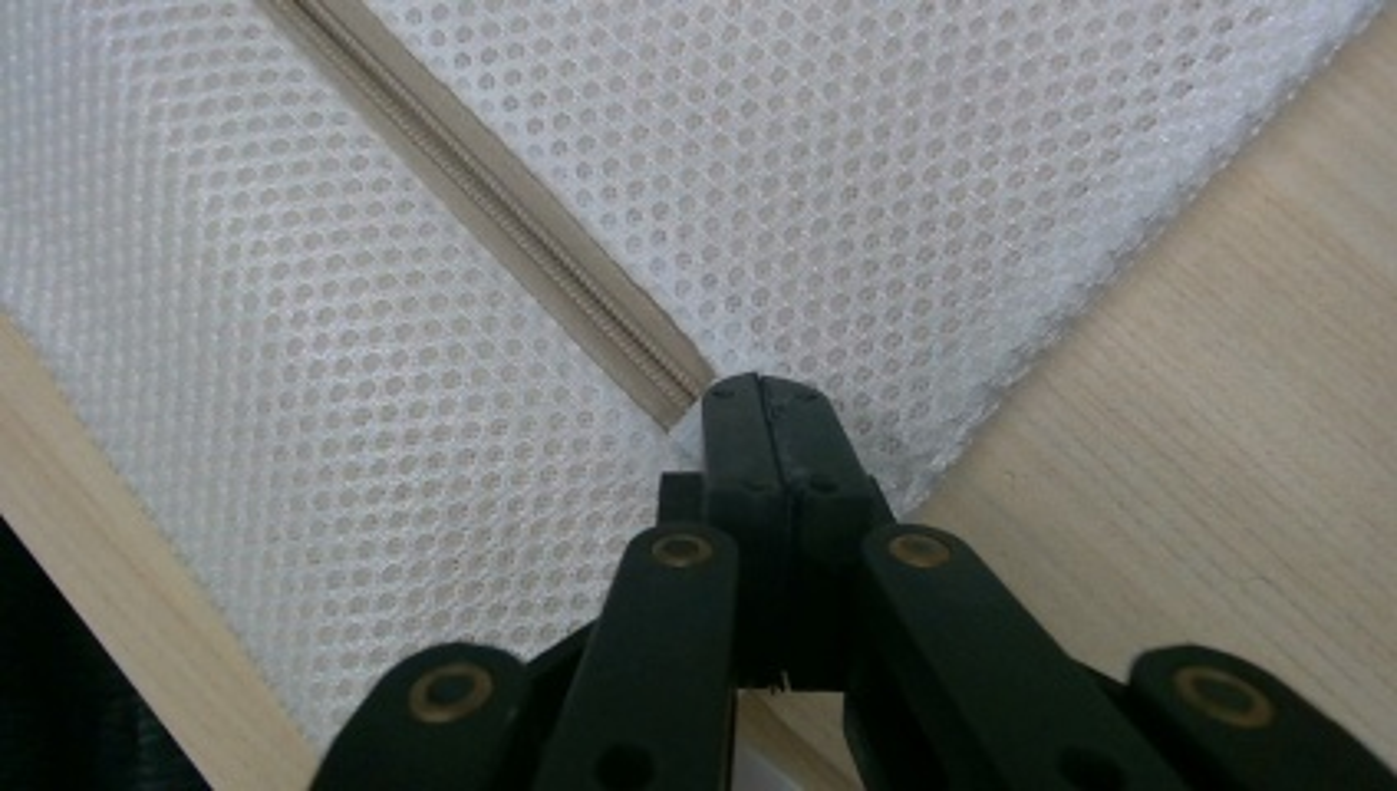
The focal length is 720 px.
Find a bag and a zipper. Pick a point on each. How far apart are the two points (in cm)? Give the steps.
Bag: at (920, 163), depth ≈ 11.2 cm
Zipper: at (495, 182), depth ≈ 12.2 cm
Offset in the image plane ≈ 6.9 cm
Depth offset = 12.2 - 11.2 = 1.0 cm
Straight-line distance = √(offset in the image plane² + depth offset²) = √(6.9² + 1.0²) = 7.0 cm
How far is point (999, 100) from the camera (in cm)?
11.2
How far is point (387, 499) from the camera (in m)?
0.121
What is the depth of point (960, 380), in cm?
11.0
